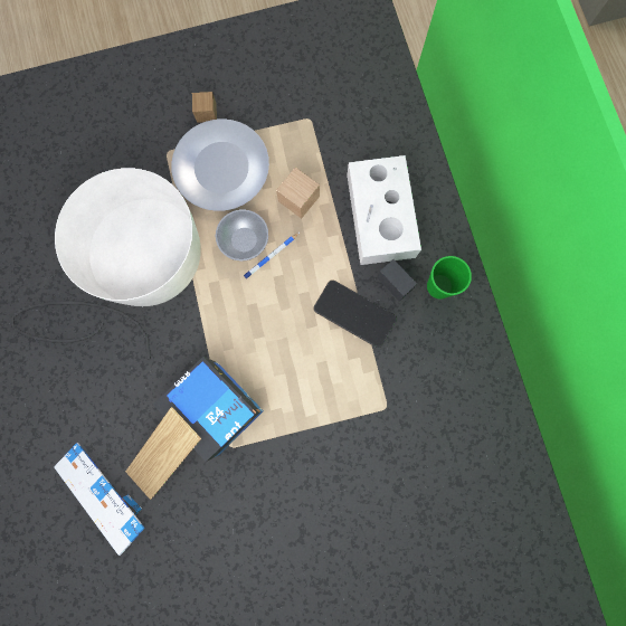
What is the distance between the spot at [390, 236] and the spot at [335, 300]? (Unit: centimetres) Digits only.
15.3

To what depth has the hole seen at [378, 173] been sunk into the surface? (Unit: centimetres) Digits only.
5.0

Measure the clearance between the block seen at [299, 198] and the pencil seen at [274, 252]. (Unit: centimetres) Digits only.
2.7

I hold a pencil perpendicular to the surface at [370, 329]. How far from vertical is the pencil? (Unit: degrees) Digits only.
0

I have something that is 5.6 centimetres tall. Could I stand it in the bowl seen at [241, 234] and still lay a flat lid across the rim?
No

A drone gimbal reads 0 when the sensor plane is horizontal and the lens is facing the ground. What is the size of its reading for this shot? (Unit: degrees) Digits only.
10

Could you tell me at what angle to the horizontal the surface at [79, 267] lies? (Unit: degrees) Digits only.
84

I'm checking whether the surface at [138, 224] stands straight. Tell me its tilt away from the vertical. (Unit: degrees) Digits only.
90

